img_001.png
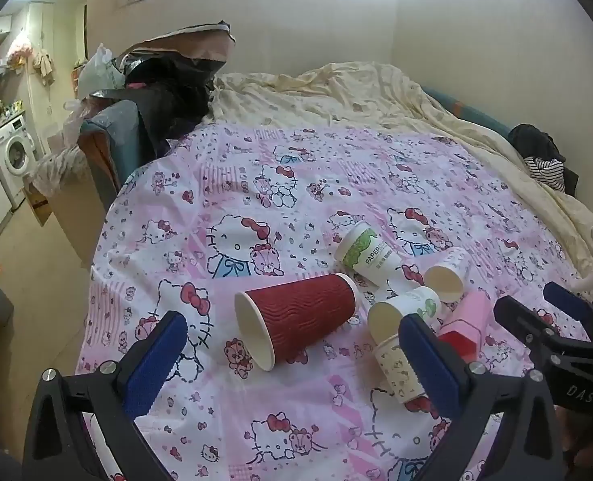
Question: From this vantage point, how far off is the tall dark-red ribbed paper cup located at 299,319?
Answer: Approximately 22.4 cm.

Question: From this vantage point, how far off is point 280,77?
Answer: Roughly 119.4 cm.

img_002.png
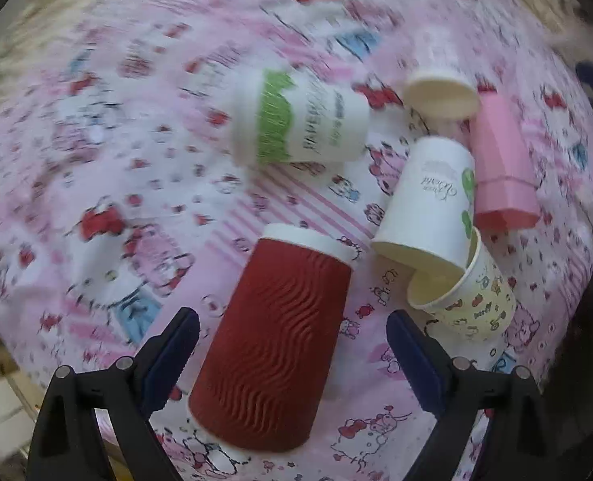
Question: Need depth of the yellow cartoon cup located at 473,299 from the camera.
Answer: Roughly 12.0 cm from the viewpoint.

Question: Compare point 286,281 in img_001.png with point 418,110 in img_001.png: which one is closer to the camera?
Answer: Point 286,281 in img_001.png, it seems.

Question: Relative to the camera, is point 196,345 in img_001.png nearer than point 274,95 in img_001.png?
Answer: Yes

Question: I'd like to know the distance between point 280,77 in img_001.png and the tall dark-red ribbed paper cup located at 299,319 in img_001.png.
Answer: I'd say 139.6 cm.

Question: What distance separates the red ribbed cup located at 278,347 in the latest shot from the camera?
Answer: That's 11.3 cm.

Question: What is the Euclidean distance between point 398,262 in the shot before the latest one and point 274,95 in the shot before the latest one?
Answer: It comes to 111.5 cm.

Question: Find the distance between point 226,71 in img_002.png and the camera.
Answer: Its depth is about 17.5 cm.

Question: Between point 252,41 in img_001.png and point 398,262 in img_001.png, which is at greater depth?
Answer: Farther: point 252,41 in img_001.png

